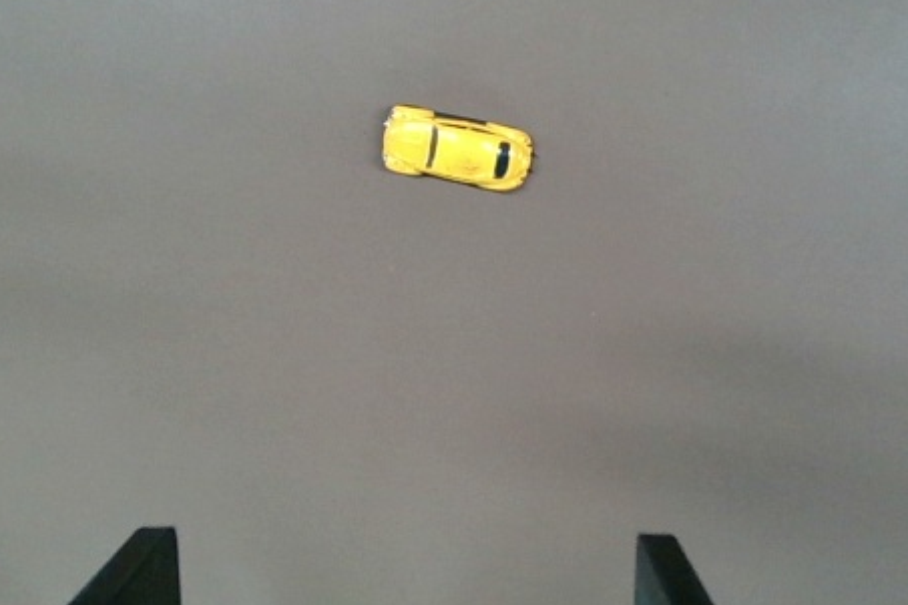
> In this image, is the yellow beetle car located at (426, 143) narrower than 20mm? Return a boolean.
false
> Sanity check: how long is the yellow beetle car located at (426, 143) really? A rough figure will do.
about 107mm
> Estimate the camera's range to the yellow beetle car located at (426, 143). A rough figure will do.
about 546mm
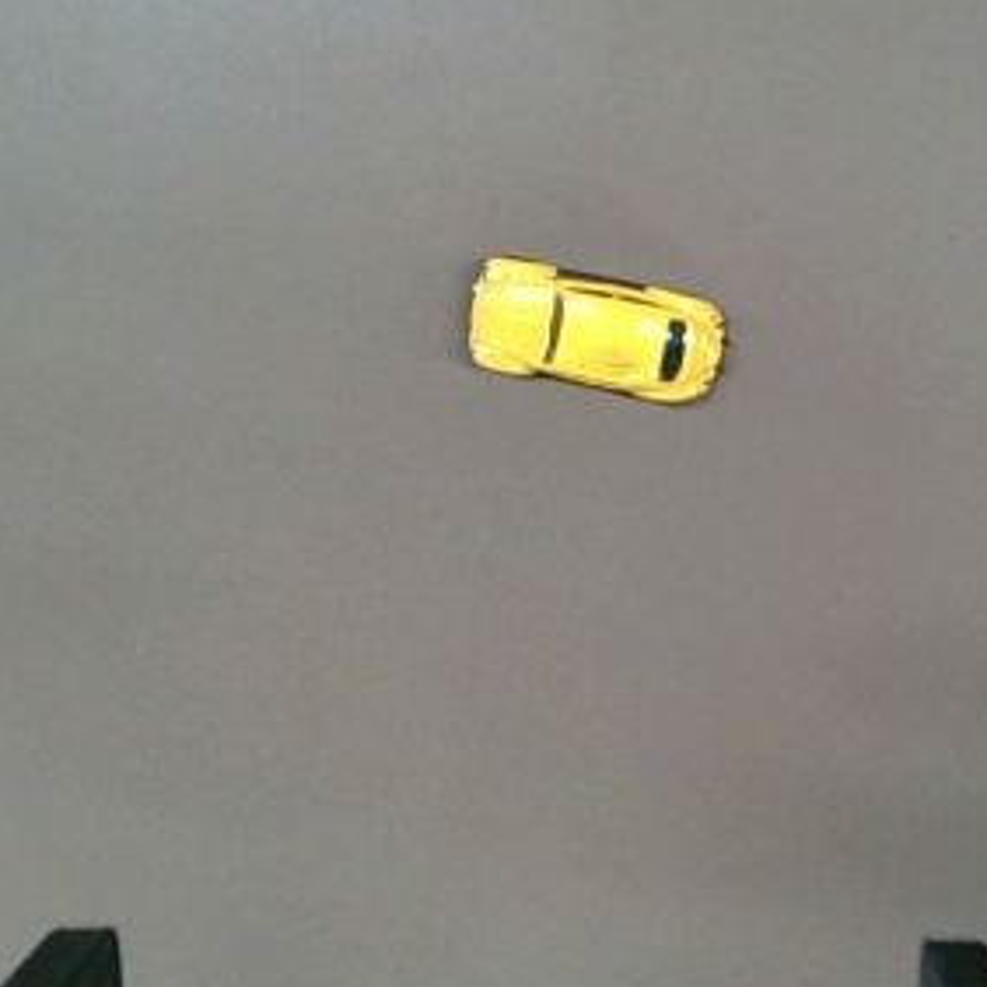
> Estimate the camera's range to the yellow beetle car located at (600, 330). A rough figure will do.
about 554mm
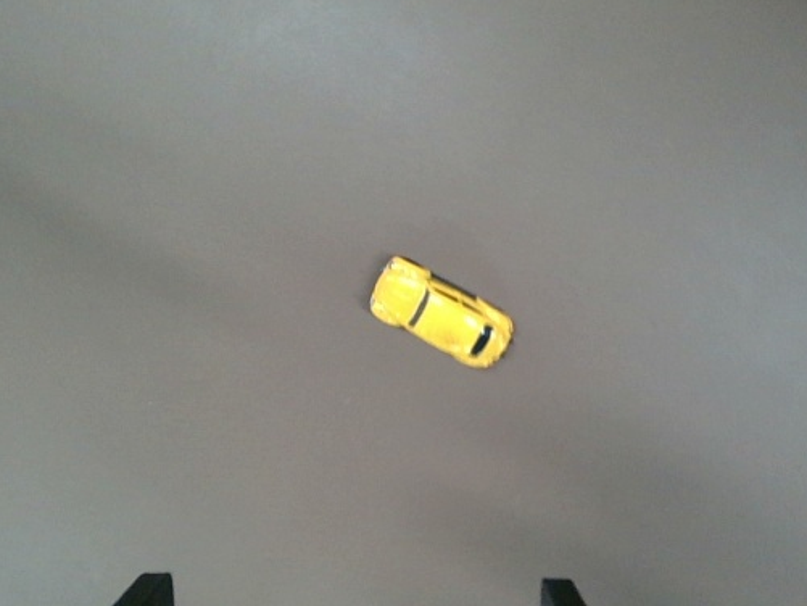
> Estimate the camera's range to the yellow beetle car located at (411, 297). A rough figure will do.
about 443mm
